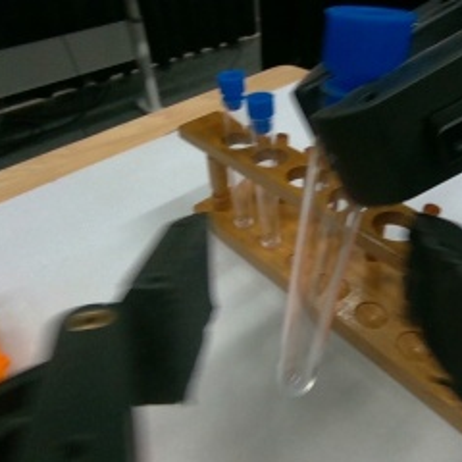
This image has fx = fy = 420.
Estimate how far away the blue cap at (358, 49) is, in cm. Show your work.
Real span ≈ 1.6 cm
Edges: (324, 49), (409, 49)
Span in the image = 409 - 324 = 85 px
Depth = focal length × real span / span in the image = 420 × 1.6 / 85 = 7.9 cm
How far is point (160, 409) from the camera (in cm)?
22.6
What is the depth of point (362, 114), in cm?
7.4
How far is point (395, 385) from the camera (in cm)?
23.2
